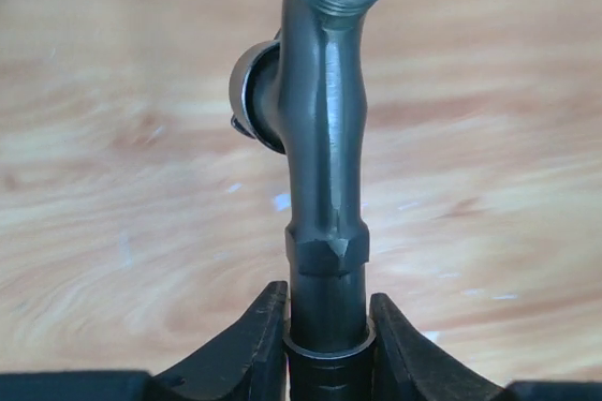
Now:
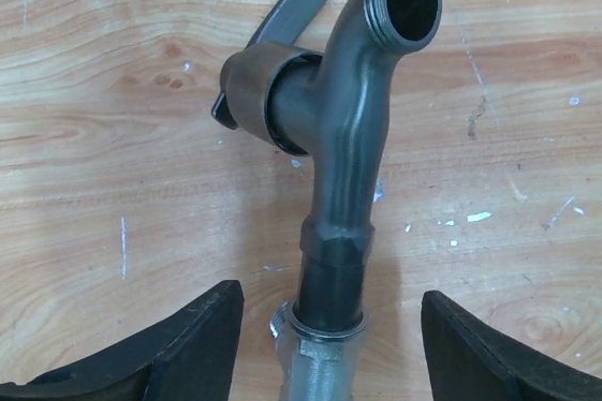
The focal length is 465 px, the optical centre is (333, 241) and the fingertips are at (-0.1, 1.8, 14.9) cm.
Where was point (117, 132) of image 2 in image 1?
[112, 175]
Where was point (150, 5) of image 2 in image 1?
[132, 92]
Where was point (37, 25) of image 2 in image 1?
[53, 107]
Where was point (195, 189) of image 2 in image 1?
[170, 207]
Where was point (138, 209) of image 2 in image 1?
[132, 223]
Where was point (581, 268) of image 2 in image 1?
[413, 240]
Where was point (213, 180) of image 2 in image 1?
[182, 201]
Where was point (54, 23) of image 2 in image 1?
[65, 105]
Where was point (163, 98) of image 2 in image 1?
[143, 151]
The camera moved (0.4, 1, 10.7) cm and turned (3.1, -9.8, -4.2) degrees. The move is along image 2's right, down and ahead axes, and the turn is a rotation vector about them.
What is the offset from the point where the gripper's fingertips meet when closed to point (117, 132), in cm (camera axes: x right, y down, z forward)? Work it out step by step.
Same point in image 1: (112, 175)
Lens distortion: small
With the camera's turn undone = (112, 175) rotated by (-3.1, 9.8, 4.2) degrees = (208, 192)
Disparity in x = 208 - 117 = 91 px
Pixels from centre = 208 - 333 = -125 px
Depth = (focal length · move right - pixels from centre · move ahead) / disparity = (465 · 0.4 - (-125) · 10.7) / 91 = (186 - (-1337.5)) / 91 = 1523.5 / 91 = 16.7 cm
Right of the camera = (x - centre x) · depth / focal length = (117 - 333) · 16.7 / 465 = -7.8 cm
Down from the camera = (y - centre y) · depth / focal length = (132 - 241) · 16.7 / 465 = -3.9 cm
From the fingertips = (right, down, depth) - fingertips = (-7.8, -3.9, 16.7) - (-0.1, 1.8, 14.9) = (-7.7, -5.7, 1.8) cm
If I closed now, would that point be between the fingertips? no
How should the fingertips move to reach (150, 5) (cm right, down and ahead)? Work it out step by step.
Same point in image 1: (132, 92)
Lens distortion: small
With the camera's turn undone = (132, 92) rotated by (-3.1, 9.8, 4.2) degrees = (233, 116)
Disparity in y = 116 - 5 = 111 px
Pixels from centre = 116 - 241 = -125 px
Depth = (focal length · move down - pixels from centre · move ahead) / disparity = (465 · 1 - (-125) · 10.7) / 111 = (465 - (-1337.5)) / 111 = 1802.5 / 111 = 16.2 cm
Right of the camera = (x - centre x) · depth / focal length = (150 - 333) · 16.2 / 465 = -6.4 cm
Down from the camera = (y - centre y) · depth / focal length = (5 - 241) · 16.2 / 465 = -8.2 cm
From the fingertips = (right, down, depth) - fingertips = (-6.4, -8.2, 16.2) - (-0.1, 1.8, 14.9) = (-6.3, -10.0, 1.3) cm
If I closed now, would that point be between the fingertips? no
